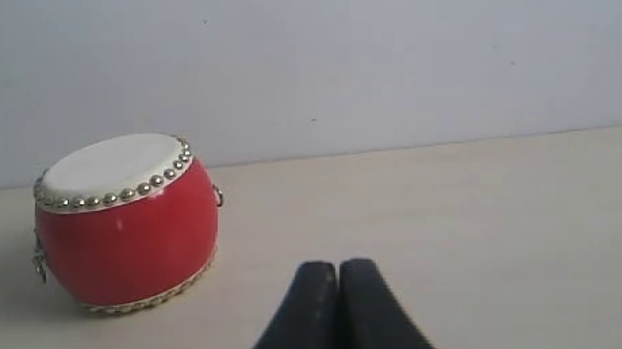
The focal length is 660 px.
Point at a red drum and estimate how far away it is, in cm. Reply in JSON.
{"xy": [126, 206], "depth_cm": 47.4}
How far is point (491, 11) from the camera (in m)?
0.637
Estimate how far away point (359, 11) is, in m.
0.648
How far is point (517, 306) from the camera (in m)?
0.448
